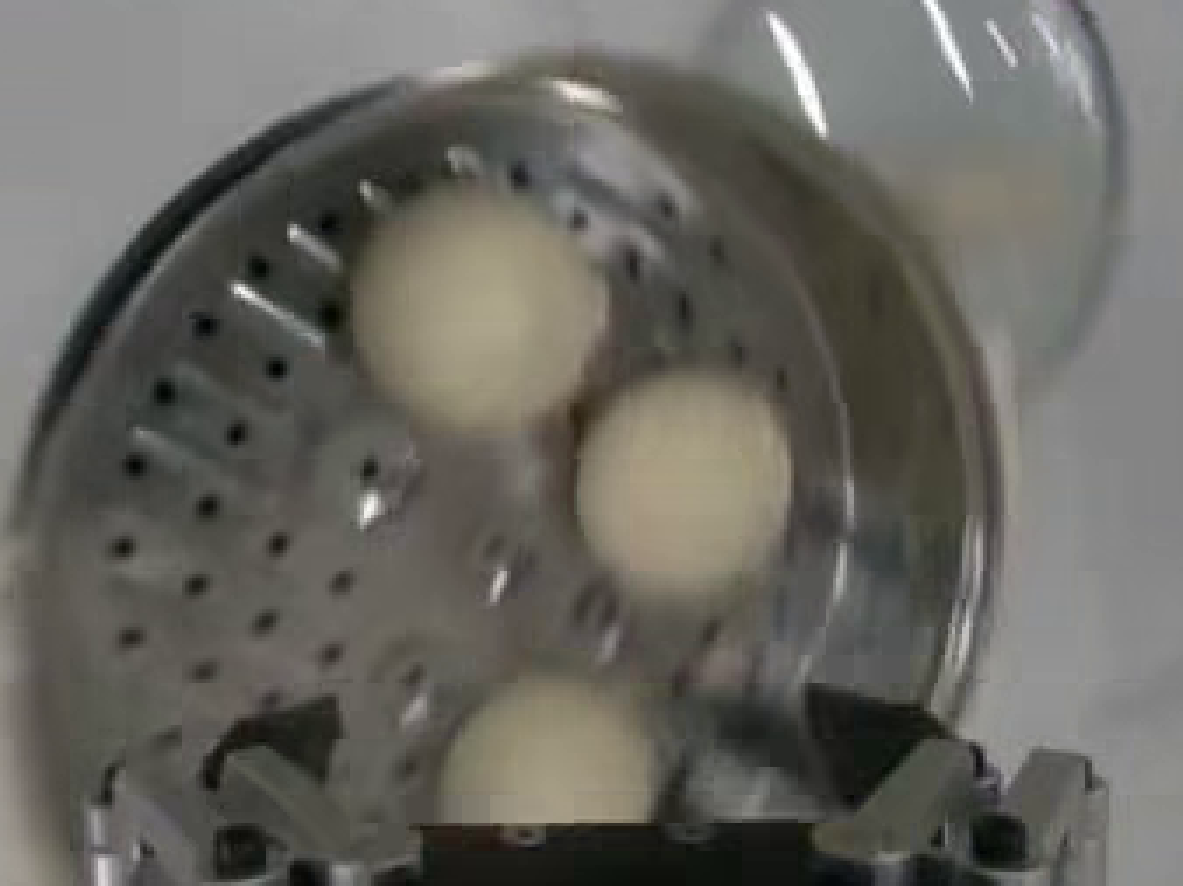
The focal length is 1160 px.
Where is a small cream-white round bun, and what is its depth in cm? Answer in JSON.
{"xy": [484, 299], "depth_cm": 32.1}
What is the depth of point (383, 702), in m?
0.382
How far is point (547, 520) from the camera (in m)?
0.389
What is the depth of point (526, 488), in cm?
38.4
